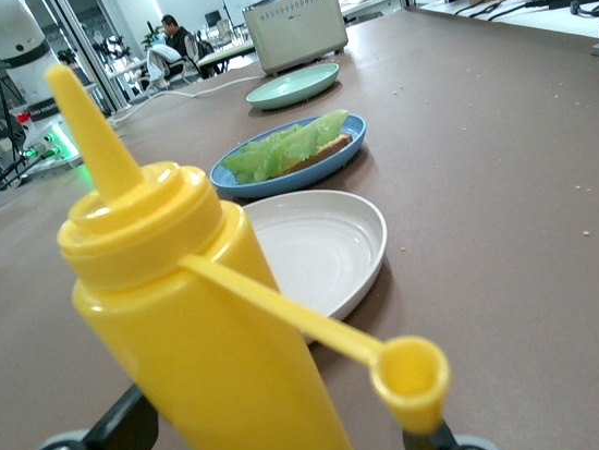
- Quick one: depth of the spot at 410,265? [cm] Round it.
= 29
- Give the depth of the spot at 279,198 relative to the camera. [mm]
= 384
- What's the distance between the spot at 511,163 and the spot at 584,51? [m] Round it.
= 0.31
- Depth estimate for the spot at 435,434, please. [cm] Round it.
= 11
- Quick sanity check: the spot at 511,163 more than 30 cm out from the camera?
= yes
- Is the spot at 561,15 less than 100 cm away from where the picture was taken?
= yes
